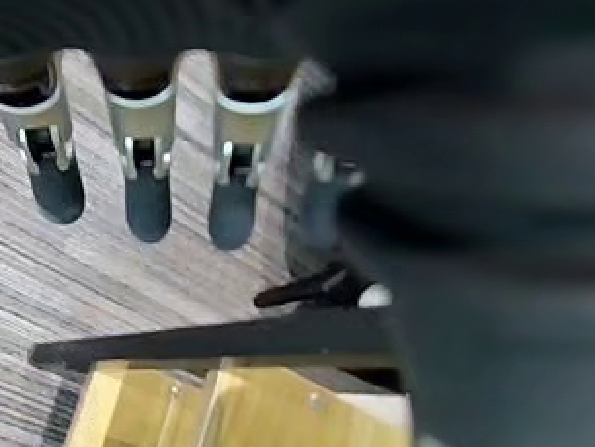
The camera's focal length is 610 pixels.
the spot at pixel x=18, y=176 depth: 0.569 meters
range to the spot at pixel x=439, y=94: 0.049 meters
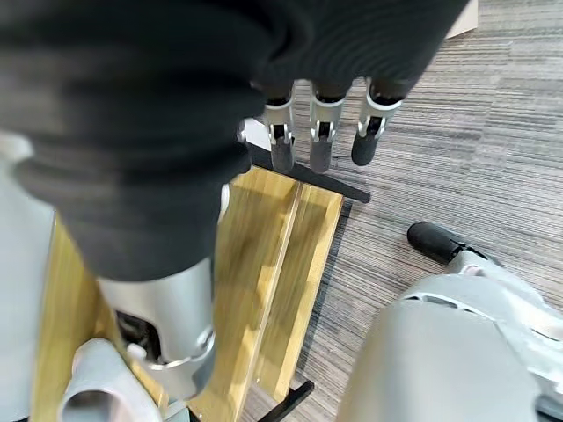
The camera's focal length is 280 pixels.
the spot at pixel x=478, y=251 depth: 0.517 meters
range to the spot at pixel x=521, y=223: 0.486 meters
